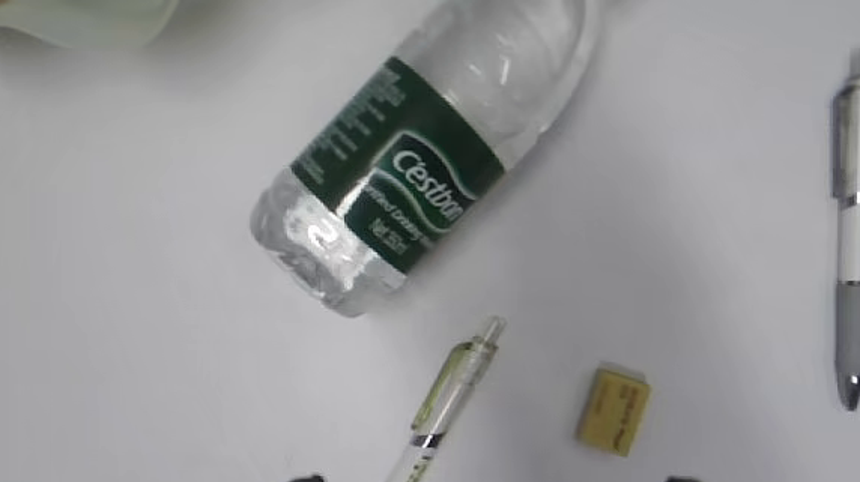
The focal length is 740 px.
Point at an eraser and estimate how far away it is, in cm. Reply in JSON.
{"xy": [614, 413], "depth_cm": 30.2}
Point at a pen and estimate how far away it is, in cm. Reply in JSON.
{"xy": [854, 156], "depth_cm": 29.0}
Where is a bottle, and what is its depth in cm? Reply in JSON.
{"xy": [480, 81], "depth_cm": 24.2}
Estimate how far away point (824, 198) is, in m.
0.302
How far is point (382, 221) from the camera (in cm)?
24.7
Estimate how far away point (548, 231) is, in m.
0.302
